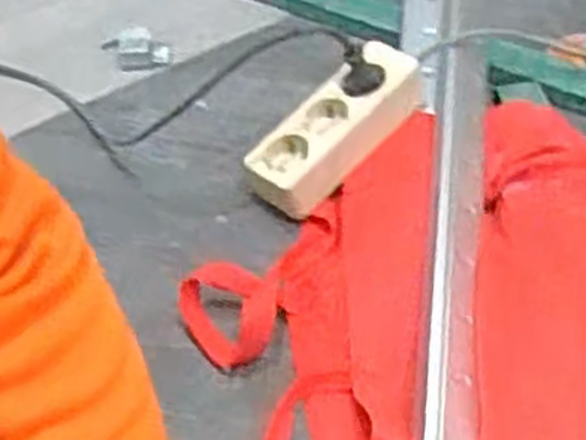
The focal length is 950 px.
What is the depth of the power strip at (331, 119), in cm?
75.7
